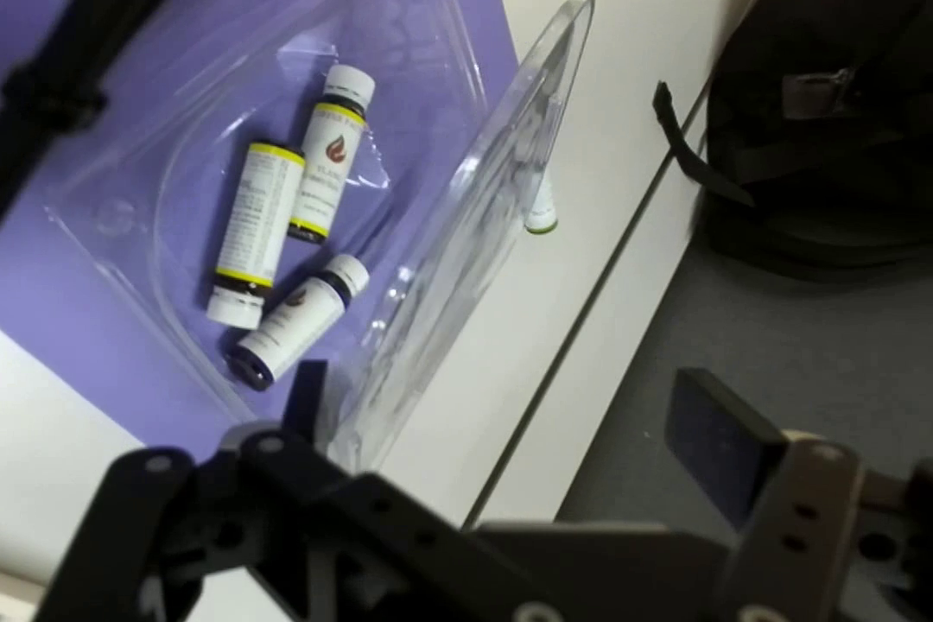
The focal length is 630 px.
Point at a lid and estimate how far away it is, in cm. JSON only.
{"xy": [351, 85], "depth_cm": 28.6}
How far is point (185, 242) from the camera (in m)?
0.27
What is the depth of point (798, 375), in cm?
68.4
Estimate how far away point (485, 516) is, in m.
0.53
